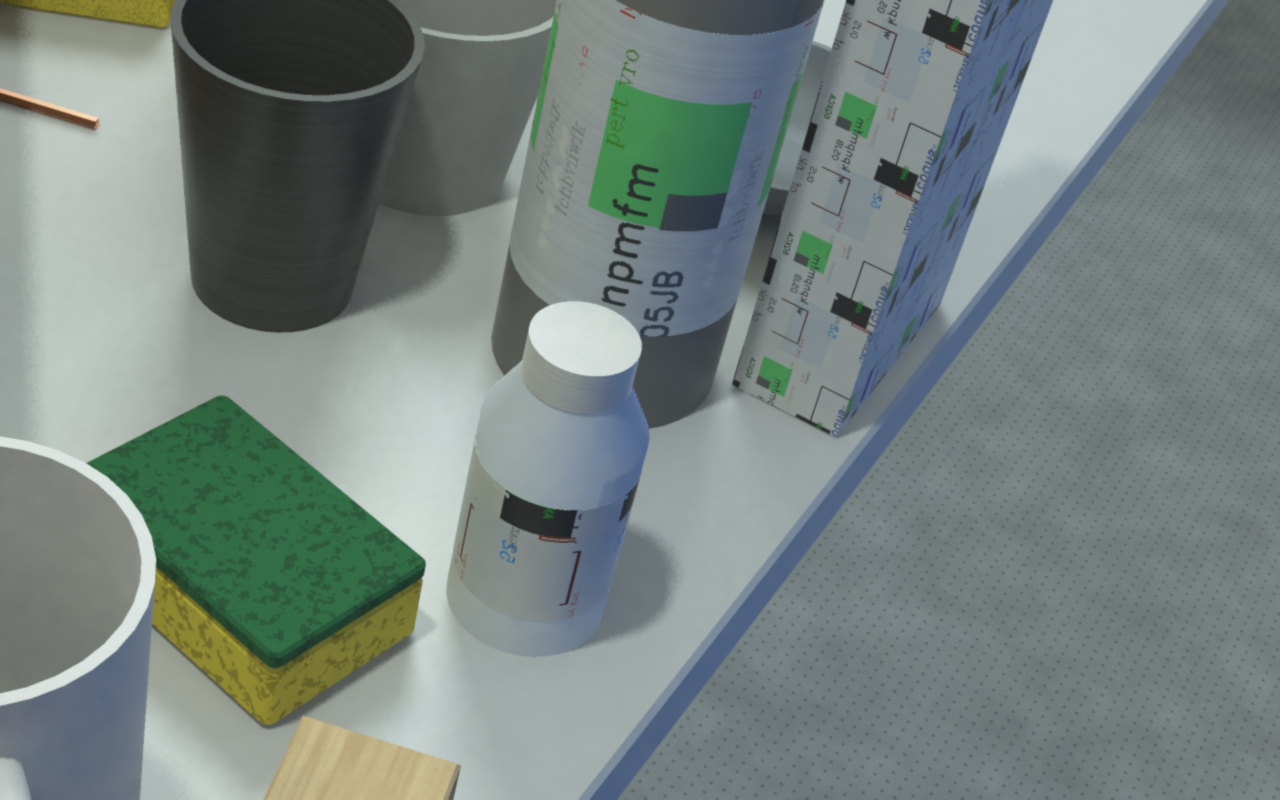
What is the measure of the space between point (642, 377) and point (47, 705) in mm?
278

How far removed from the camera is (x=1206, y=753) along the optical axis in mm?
1697

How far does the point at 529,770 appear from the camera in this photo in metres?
0.575

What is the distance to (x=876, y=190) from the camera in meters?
0.644

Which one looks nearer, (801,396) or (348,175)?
(348,175)

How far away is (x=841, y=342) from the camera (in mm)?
680

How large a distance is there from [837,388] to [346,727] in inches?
8.14

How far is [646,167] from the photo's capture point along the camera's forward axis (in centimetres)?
61.7

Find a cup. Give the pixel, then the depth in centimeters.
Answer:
(287, 152), 63.0 centimeters

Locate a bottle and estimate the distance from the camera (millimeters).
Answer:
(550, 485), 561 millimeters

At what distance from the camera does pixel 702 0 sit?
1.904 feet

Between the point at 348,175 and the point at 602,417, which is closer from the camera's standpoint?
the point at 602,417

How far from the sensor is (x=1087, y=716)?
1.701 m

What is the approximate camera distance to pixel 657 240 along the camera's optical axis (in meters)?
0.634

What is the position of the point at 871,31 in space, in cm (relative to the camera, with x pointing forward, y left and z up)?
(61.7, -6.7, 10.7)

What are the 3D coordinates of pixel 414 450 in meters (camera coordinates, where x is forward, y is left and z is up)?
(0.659, 0.070, -0.016)

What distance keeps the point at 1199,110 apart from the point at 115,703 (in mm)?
2183

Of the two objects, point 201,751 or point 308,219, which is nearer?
point 201,751

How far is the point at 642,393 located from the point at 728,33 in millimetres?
134
